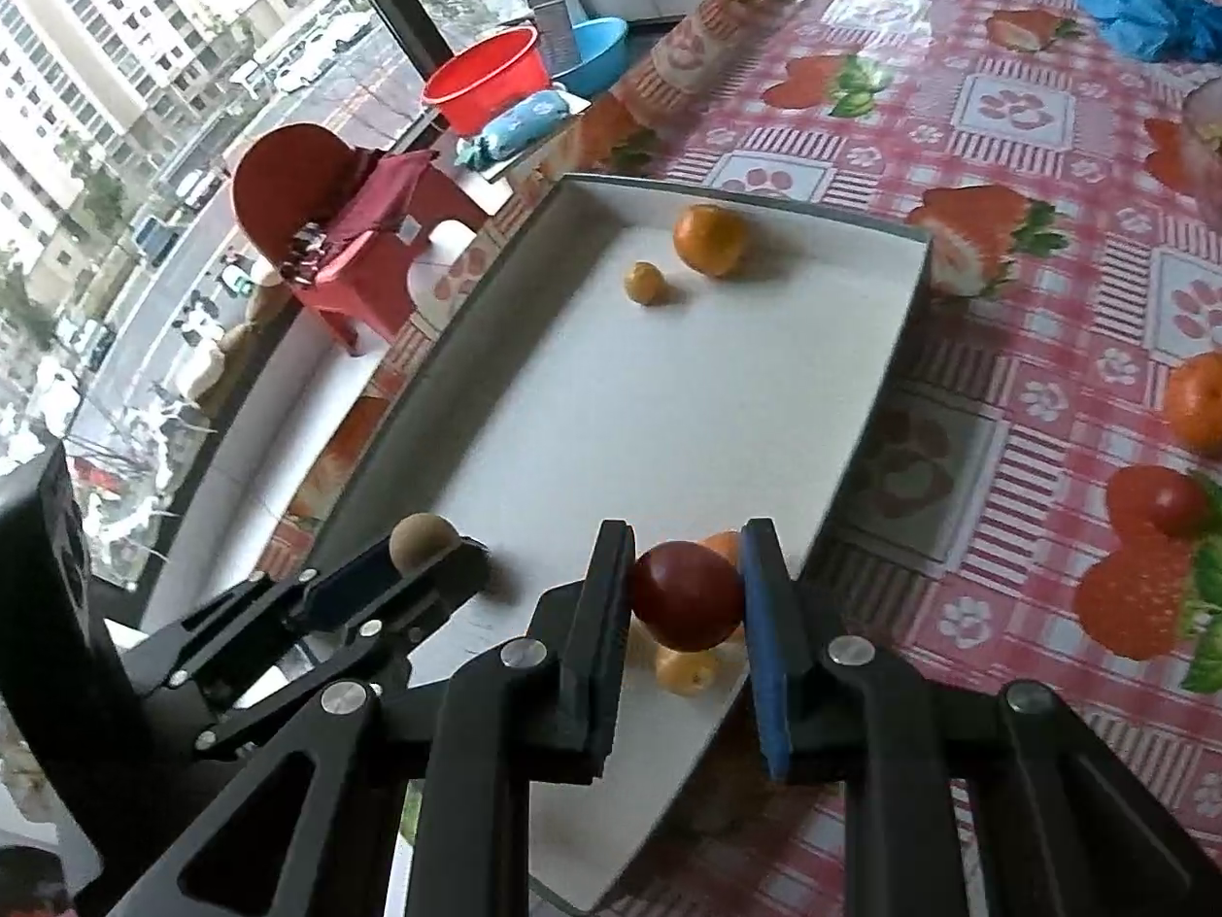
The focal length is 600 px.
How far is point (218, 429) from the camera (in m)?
1.147
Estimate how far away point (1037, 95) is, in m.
0.296
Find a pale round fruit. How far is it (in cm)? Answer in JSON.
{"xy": [424, 534], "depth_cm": 17.8}
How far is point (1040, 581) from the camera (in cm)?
17.7
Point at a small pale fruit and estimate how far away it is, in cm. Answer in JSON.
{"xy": [646, 285], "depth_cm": 28.6}
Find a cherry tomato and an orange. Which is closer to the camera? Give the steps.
Cherry tomato: pixel (1147, 499), depth ≈ 17.3 cm
Orange: pixel (710, 236), depth ≈ 27.1 cm
Compare the depths: 17.3 < 27.1
Answer: cherry tomato
